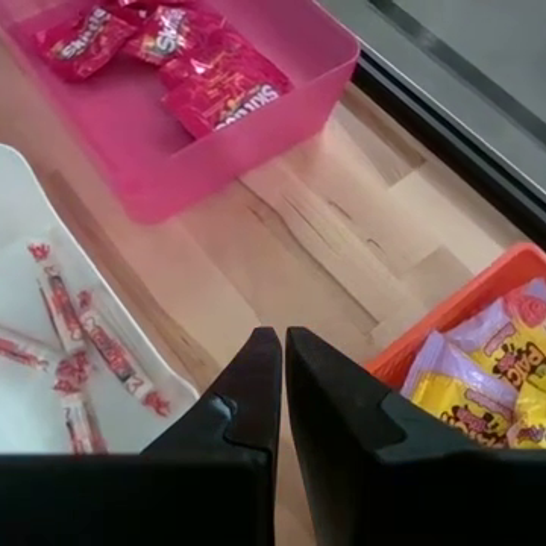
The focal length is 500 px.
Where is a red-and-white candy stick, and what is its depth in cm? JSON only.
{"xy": [119, 358], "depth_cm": 27.1}
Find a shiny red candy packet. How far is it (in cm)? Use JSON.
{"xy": [78, 46], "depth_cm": 38.2}
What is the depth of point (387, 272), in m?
0.318
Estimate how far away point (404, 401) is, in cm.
7.1
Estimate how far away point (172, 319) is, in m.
0.299
